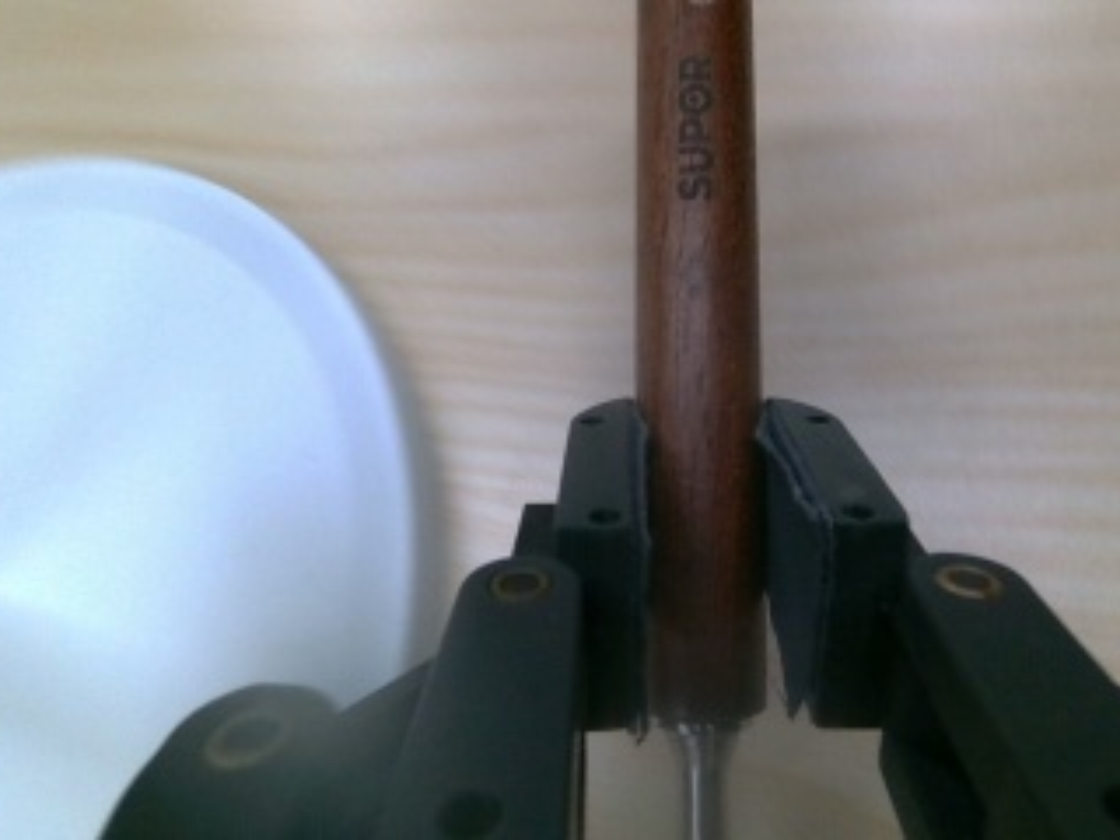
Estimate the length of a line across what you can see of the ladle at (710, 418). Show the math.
Real size: about 1.3 cm
Edges: (649, 420), (754, 418)
Size in the image = sqrt((754 - 649)^2 + (420 - 418)^2) = 105 px
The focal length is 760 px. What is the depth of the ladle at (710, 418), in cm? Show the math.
Depth = focal length * real size / size in the image = 760 * 1.3 / 105 = 9.4 cm
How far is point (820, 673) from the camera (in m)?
0.08
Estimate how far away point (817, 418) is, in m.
0.10
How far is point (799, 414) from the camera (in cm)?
9.6
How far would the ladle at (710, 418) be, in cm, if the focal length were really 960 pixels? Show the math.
Depth = focal length * real size / size in the image = 960 * 1.3 / 105 = 11.9 cm
